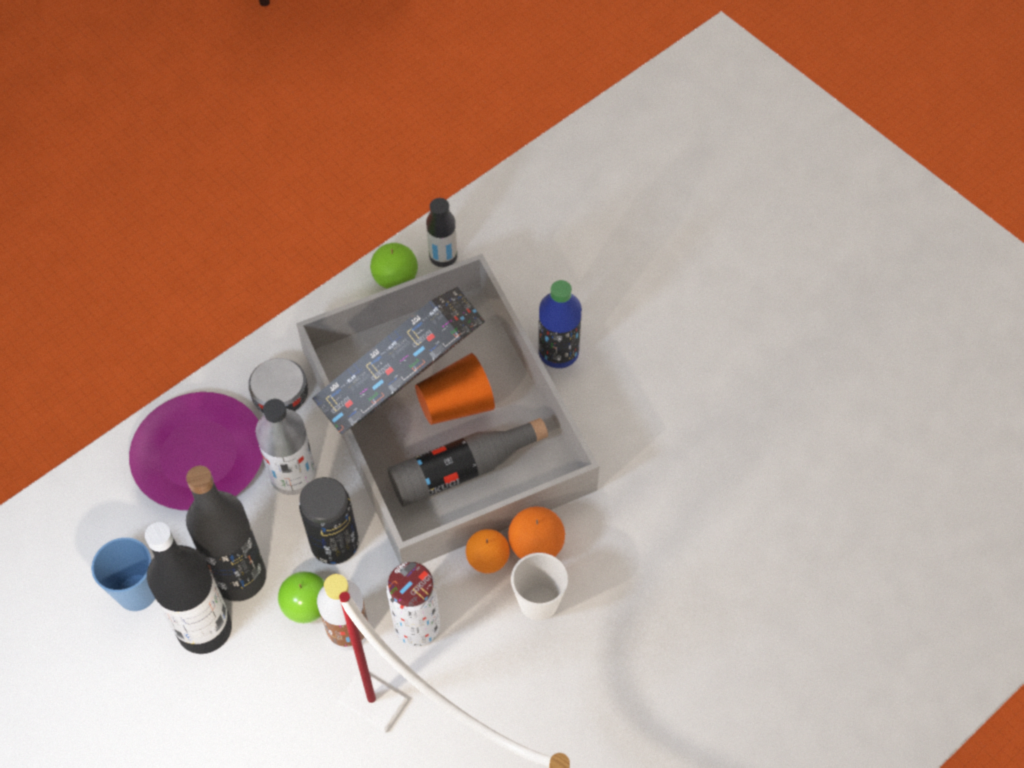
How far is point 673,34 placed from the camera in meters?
3.816

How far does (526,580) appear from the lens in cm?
202.6

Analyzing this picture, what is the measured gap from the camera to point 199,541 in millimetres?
1884

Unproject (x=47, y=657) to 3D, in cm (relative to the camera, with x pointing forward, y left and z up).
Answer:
(200.2, 62.6, -36.9)

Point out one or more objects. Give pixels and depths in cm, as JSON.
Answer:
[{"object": "bottle", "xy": [186, 593], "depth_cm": 184.1}]

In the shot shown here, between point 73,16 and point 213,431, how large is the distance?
2.095 metres

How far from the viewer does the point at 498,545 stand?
6.644 feet

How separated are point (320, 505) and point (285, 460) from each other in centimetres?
11.3

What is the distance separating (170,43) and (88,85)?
9.33 inches

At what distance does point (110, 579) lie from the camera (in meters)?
2.020

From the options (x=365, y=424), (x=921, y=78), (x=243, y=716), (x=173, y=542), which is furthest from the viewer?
(x=921, y=78)

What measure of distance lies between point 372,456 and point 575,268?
45.0 centimetres

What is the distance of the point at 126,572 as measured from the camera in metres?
2.046

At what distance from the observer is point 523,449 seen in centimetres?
215.7

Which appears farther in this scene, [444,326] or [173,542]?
[444,326]

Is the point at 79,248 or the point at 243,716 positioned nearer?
the point at 243,716

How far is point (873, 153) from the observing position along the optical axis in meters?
2.440

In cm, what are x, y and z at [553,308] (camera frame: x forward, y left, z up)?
(212.0, -5.9, 10.8)
